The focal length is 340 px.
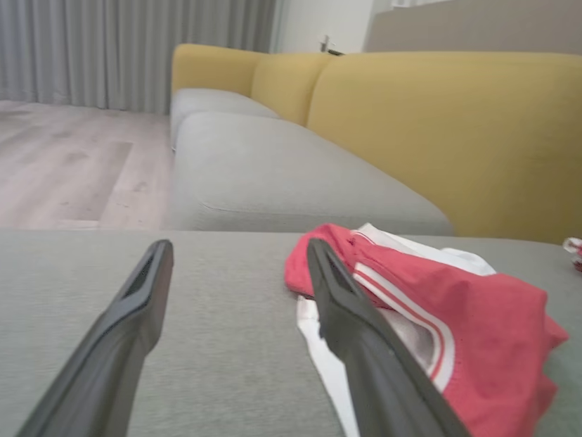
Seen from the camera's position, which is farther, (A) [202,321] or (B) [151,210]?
(B) [151,210]

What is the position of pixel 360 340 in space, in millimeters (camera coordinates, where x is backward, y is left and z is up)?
(-78, -15, -27)

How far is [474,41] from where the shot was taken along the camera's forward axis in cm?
122.5

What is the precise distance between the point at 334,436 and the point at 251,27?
3718mm

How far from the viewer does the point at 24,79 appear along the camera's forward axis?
279.8cm

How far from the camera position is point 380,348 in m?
0.075

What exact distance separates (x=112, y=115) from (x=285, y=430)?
3.305 m

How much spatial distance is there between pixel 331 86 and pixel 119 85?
2.538 metres

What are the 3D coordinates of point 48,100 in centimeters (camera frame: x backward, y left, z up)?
(-292.3, 227.9, 112.6)

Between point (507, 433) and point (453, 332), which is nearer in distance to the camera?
point (507, 433)

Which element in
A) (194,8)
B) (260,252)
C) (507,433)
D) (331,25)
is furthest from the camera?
(194,8)

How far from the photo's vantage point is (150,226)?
114.8 cm

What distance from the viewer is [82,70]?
2.942 metres

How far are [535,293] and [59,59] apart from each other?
12.359 feet

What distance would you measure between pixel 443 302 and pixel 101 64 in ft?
11.931

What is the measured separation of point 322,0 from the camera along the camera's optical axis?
2.303m

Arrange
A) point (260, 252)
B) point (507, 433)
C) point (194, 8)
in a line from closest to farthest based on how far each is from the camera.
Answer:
point (507, 433) < point (260, 252) < point (194, 8)

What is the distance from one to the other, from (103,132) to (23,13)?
1584 mm

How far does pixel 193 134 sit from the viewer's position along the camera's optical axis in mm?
1065

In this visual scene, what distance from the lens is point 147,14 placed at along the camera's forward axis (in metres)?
2.964

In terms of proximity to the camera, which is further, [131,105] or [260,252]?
[131,105]

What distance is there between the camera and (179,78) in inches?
101.83

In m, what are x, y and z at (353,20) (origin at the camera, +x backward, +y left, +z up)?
(-1.914, -0.334, 1.064)
